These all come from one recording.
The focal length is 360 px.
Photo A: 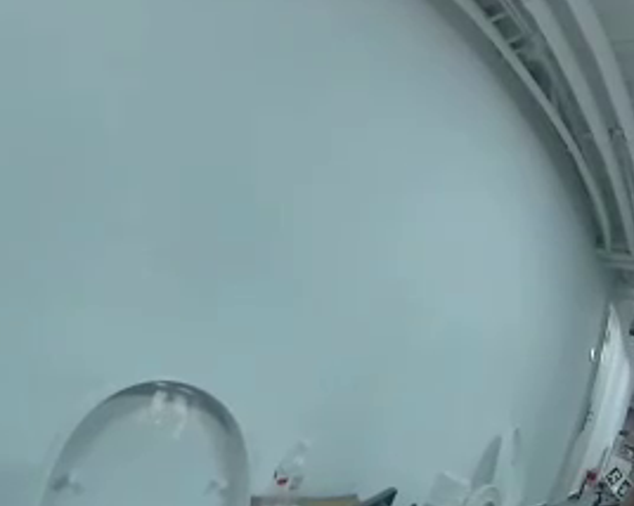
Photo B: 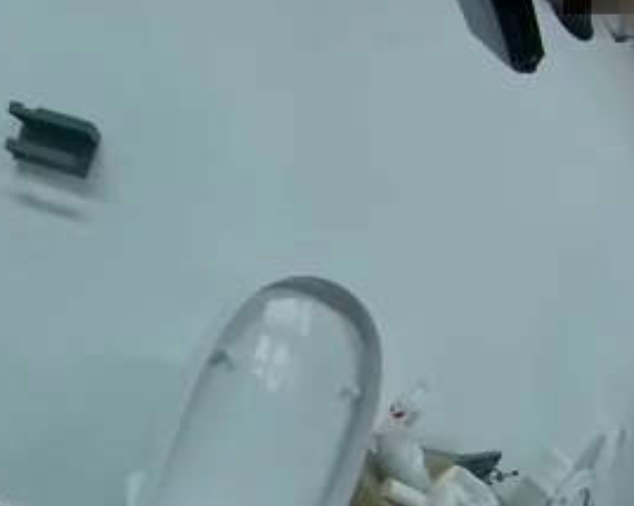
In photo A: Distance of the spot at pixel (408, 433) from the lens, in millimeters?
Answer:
Maybe 1129 mm.
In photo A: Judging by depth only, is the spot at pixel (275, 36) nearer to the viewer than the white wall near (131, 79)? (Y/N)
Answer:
N.
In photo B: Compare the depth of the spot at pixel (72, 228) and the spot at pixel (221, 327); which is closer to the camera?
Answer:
The spot at pixel (221, 327) is the nearer one.
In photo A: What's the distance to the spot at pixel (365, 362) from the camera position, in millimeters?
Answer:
About 992 mm.
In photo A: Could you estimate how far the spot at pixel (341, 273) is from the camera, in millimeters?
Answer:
I'd estimate 943 mm.
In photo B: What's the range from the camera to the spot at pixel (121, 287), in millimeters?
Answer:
Looks like 656 mm.
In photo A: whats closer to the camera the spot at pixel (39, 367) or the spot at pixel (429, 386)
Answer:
Going with the spot at pixel (39, 367).
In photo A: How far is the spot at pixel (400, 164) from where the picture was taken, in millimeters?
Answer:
Roughly 1119 mm.
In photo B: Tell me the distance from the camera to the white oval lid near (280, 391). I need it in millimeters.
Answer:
Close to 565 mm.
